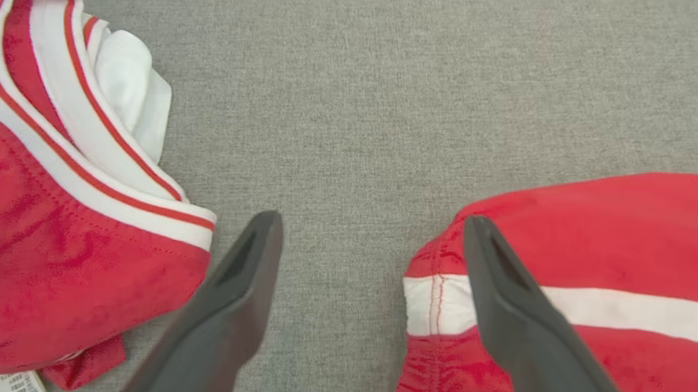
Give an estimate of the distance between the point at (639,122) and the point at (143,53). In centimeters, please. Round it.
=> Estimated: 26 cm.
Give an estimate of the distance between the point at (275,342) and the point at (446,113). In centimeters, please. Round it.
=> Estimated: 14 cm.
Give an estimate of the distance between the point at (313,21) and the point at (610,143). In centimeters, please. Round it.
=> Estimated: 18 cm.
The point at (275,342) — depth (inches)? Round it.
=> That's 8 in.
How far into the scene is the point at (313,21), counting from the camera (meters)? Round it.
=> Depth: 0.27 m.
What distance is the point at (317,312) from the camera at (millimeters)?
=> That's 199 mm.
